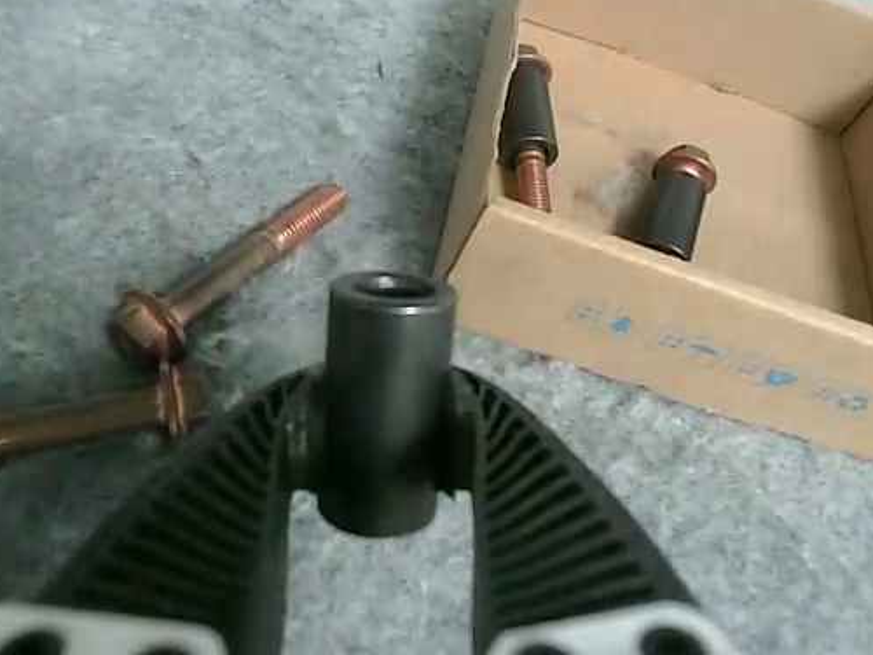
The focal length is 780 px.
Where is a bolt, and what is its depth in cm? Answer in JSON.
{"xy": [149, 324], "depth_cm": 17.7}
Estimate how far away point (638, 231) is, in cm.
25.6
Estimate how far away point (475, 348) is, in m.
0.21
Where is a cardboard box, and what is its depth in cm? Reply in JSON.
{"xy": [812, 322], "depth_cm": 18.4}
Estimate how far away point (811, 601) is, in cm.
19.9
